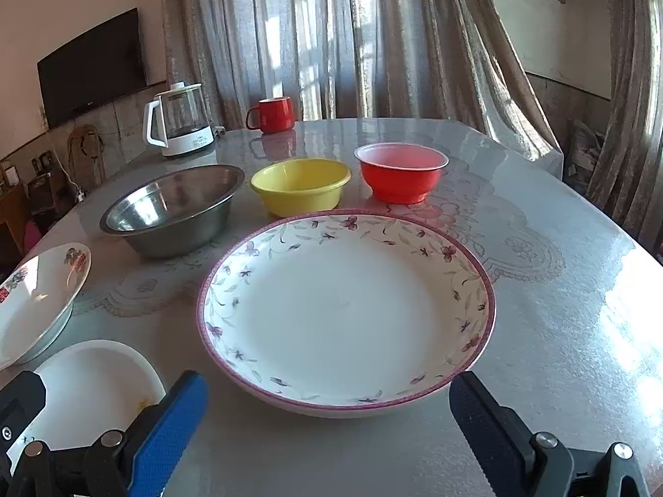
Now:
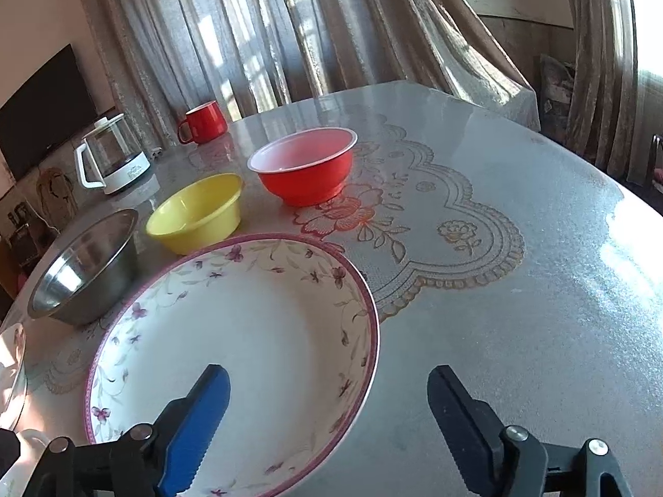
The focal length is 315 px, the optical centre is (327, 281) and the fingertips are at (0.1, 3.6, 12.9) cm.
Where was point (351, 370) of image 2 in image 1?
[468, 315]
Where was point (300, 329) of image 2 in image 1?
[416, 286]
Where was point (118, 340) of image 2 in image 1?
[230, 270]
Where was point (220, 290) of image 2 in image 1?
[335, 249]
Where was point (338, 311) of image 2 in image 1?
[448, 277]
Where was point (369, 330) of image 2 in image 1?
[483, 288]
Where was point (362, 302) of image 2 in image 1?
[473, 271]
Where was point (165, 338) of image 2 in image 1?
[279, 278]
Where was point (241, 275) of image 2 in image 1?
[353, 241]
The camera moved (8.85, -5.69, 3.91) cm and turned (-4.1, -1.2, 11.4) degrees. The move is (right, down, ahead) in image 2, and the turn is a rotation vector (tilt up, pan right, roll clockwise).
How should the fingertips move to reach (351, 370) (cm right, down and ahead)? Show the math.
In image 1: (468, 315)
Lens distortion: too large to triangulate
Depth ≈ 15.8 cm
Right of the camera ≈ 1.3 cm
Down from the camera ≈ 4.6 cm
Offset = (right, down, depth) − fingertips = (1.3, 4.6, 15.8) − (0.1, 3.6, 12.9) = (1.2, 1.0, 2.9) cm
Is that point where the fingertips would close? no
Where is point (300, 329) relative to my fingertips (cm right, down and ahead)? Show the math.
In image 1: (416, 286)
Lens distortion: small
With the camera's turn undone = (416, 286) rotated by (4.1, 1.2, -11.4) degrees = (420, 245)
Parallax in x = 420 − 300 = 120 px
Pixels from centre = 420 − 327 = 93 px
Depth = (focal length × move right − pixels from centre × move ahead) / parallax = (315 × 8.85 − 93 × 3.91) / 120 = (2787.75 − 363.63) / 120 = 2424.12 / 120 = 20.2 cm
Right of the camera = (x − centre x) × depth / focal length = (300 − 327) × 20.2 / 315 = -1.7 cm
Down from the camera = (y − centre y) × depth / focal length = (329 − 281) × 20.2 / 315 = 3.1 cm
Offset = (right, down, depth) − fingertips = (-1.7, 3.1, 20.2) − (0.1, 3.6, 12.9) = (-1.8, -0.5, 7.3) cm
Is that point where the fingertips would close? no
